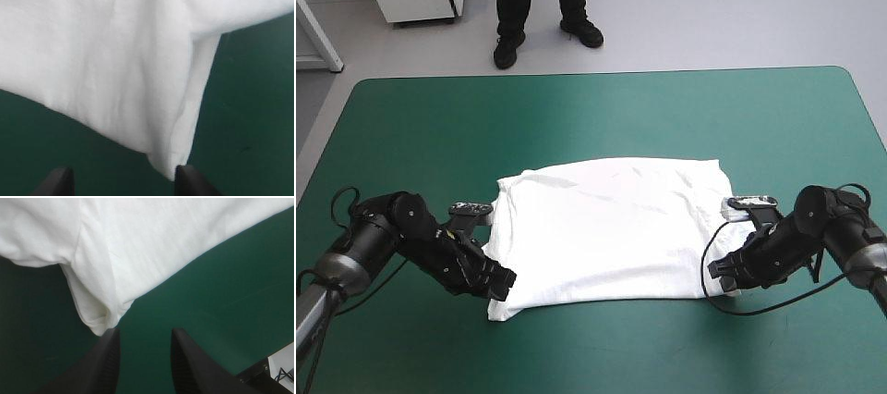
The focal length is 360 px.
Horizontally, the T-shirt @ (66, 10) is offset from the gripper to the left.
In the gripper's forward direction, the gap from the tips to the T-shirt @ (66, 10) measures 0.062 meters.
In the wrist camera image, pointing straight at the T-shirt @ (66, 10) requires the gripper to move up.
